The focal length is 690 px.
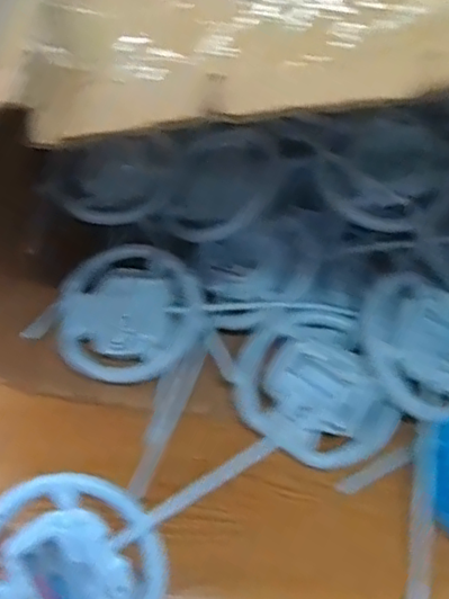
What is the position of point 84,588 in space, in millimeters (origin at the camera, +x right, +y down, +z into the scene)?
(-72, 147, 354)

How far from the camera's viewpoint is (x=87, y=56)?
0.273 m

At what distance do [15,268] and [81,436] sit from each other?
131mm

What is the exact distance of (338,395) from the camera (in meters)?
0.467

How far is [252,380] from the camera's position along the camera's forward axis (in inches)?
18.55

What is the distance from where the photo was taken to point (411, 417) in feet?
1.538

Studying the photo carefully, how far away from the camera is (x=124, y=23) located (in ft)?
0.911

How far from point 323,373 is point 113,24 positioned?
274 millimetres

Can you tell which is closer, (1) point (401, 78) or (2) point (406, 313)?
(1) point (401, 78)

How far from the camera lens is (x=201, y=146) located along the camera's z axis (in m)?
0.535

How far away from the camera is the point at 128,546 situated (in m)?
0.372

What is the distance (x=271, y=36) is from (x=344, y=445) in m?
0.284

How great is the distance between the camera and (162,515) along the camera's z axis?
374 millimetres

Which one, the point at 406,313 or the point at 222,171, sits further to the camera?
the point at 222,171

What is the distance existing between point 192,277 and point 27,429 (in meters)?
0.158

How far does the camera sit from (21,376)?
1.482 ft

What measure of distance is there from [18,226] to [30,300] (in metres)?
0.057

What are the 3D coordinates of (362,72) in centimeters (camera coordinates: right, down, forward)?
(5.1, -8.5, 26.2)

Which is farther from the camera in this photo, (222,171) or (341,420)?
(222,171)

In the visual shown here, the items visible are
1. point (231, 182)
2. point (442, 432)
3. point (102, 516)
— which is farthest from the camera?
point (231, 182)

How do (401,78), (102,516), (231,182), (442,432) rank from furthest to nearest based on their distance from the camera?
1. (231,182)
2. (442,432)
3. (102,516)
4. (401,78)

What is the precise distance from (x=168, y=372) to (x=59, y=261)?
0.430 feet

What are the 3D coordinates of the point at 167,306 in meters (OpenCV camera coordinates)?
(-0.042, 0.005, 0.487)
